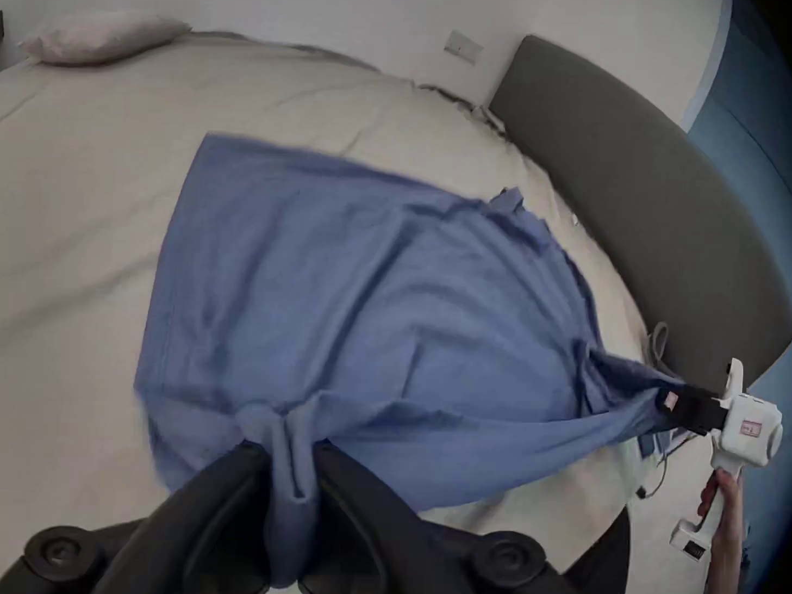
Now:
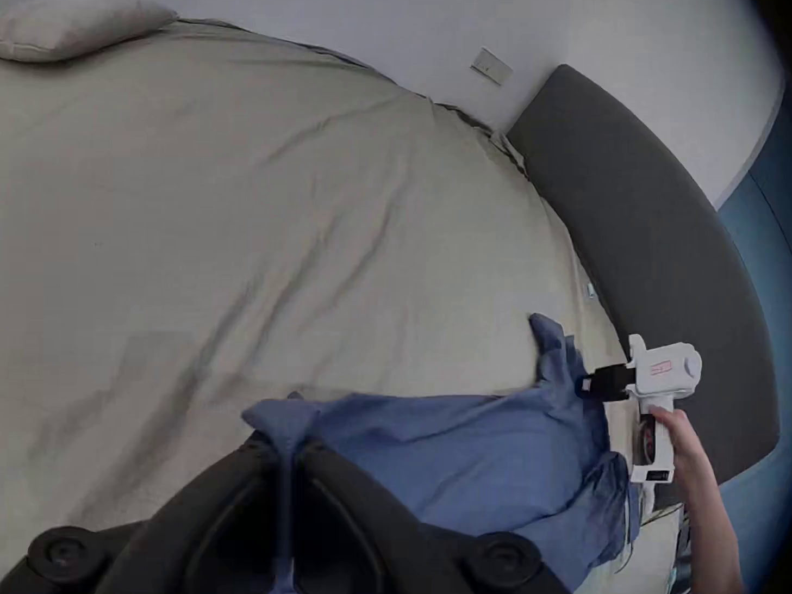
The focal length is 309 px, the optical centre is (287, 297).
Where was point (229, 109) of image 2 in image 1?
[239, 85]
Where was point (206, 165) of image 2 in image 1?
[226, 111]
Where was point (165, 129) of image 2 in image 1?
[195, 95]
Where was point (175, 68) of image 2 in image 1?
[195, 64]
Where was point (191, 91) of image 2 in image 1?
[210, 76]
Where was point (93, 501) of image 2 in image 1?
[143, 254]
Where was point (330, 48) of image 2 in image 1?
[318, 46]
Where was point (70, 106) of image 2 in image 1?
[121, 86]
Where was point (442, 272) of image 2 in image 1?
[406, 170]
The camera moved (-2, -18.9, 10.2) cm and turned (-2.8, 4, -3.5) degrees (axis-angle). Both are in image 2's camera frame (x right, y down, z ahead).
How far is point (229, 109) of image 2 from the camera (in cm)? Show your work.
Same point in image 1: (239, 85)
Lens distortion: too large to triangulate
Depth ≈ 41.7 cm
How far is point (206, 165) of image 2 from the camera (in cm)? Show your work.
Same point in image 1: (226, 111)
Lens distortion: too large to triangulate
Depth ≈ 33.0 cm
